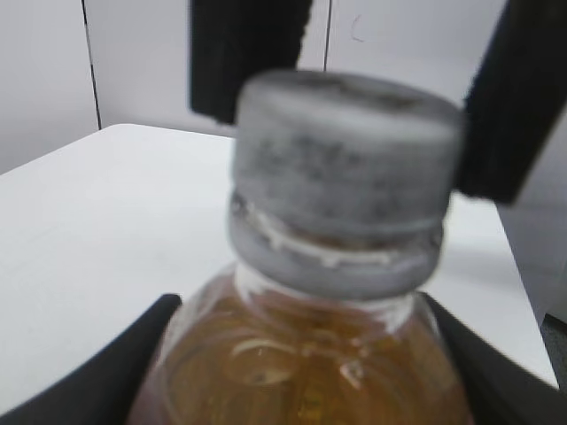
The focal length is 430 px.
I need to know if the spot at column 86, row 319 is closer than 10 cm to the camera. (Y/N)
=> N.
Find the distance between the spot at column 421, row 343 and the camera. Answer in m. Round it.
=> Approximately 0.10 m.
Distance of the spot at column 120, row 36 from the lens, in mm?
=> Approximately 539 mm.
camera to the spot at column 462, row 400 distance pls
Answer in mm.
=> Approximately 83 mm.
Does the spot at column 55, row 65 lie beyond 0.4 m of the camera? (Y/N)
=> Y.
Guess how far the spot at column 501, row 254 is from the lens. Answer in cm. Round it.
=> Approximately 35 cm.
